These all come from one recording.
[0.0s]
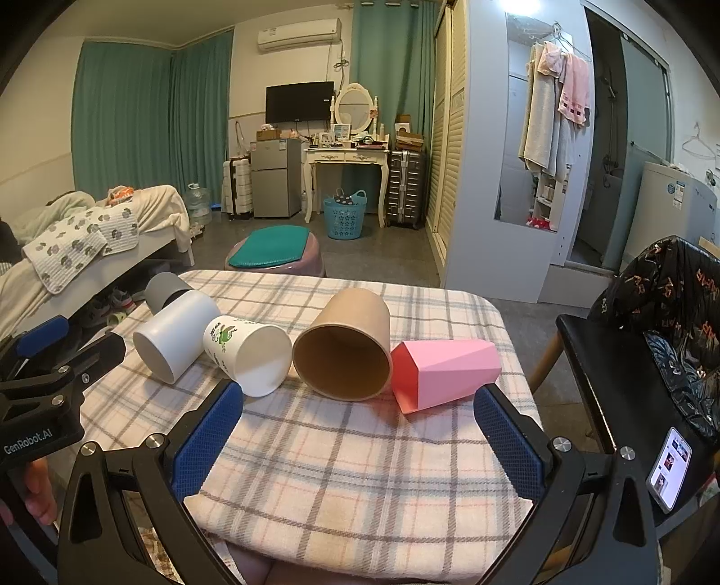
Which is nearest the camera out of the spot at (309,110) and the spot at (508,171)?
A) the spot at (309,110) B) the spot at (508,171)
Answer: B
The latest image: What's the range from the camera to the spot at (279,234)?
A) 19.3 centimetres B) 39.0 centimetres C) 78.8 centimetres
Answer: C
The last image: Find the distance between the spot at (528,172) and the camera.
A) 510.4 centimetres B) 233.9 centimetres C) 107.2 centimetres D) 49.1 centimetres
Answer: C
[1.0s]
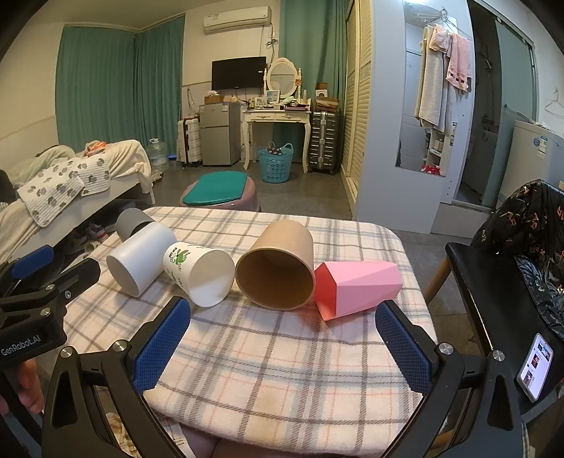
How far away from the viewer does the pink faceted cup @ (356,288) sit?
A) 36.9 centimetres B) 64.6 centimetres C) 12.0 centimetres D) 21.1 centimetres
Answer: D
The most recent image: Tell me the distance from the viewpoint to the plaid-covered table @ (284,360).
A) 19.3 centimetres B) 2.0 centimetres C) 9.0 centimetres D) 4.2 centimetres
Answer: A
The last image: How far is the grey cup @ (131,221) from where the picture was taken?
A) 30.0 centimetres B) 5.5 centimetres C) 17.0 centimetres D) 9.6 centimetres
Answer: A
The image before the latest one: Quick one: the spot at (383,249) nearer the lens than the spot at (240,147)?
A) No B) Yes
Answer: B
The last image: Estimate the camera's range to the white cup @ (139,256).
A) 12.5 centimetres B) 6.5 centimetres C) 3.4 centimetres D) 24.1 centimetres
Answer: D
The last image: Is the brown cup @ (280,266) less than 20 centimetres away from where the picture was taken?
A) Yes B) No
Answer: B
